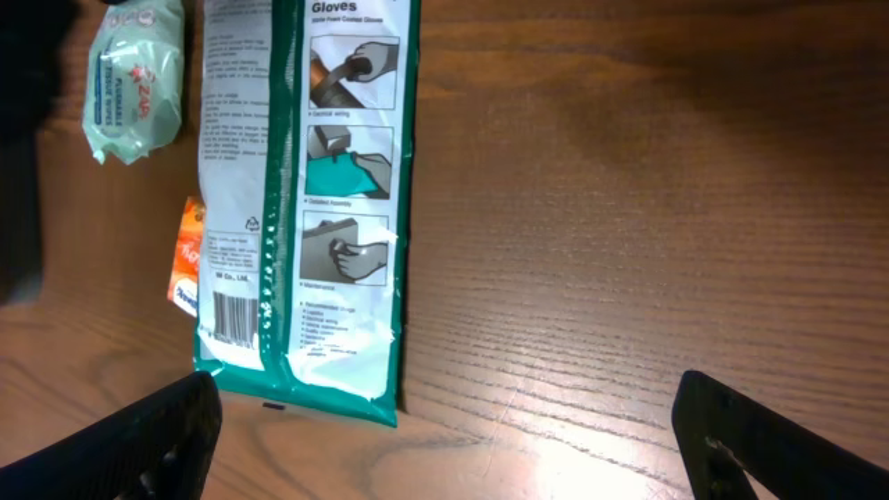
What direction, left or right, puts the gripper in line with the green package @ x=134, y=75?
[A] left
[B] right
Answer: A
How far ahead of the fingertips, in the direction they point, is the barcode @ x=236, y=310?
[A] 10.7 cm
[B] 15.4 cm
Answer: B
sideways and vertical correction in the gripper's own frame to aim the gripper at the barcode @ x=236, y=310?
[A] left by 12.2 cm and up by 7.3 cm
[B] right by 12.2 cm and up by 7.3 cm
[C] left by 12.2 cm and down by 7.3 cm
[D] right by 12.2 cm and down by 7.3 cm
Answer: C
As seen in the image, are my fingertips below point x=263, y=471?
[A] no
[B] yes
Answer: A
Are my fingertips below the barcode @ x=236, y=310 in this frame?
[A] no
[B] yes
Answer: B
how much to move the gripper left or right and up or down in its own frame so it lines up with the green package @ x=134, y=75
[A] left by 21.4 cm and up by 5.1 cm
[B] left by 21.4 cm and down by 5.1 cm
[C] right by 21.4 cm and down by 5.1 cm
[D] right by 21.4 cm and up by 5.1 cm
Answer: A
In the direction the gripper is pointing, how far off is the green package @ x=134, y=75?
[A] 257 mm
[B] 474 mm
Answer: A
